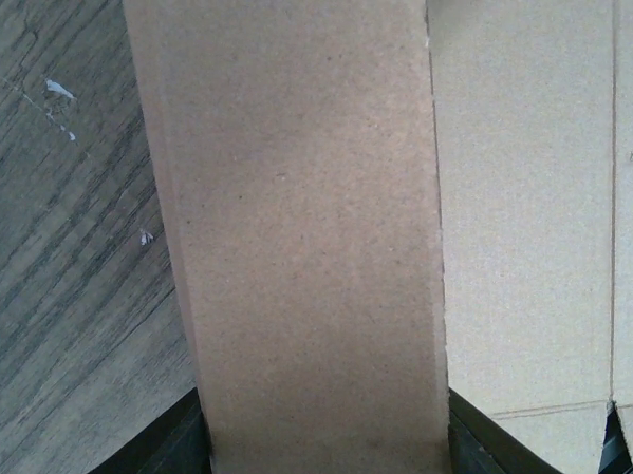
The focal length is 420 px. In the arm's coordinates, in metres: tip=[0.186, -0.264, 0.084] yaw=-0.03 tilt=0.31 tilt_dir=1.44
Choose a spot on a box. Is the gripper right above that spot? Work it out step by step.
Box: pixel (303, 243)
Going straight down, the gripper lands at: (320, 407)
Gap right in the picture ≈ -0.003 m
Gap up in the picture ≈ 0.040 m
Picture right, in the arm's axes = (cos(yaw), sin(yaw)) = (cos(-0.03), sin(-0.03)) = (1.000, -0.030)
Picture up, in the arm's axes = (-sin(yaw), cos(yaw)) = (0.030, 1.000)
Move = gap right × picture right + gap up × picture up = -0.003 × (1.000, -0.030) + 0.040 × (0.030, 1.000) = (-0.002, 0.040) m
Goal = tip + move = (0.186, -0.264) + (-0.002, 0.040) = (0.184, -0.224) m
Length of the move = √((-0.002)² + 0.040²) = 0.040 m
Lined up (within 0.02 m)? 0.040 ≥ 0.02, so no
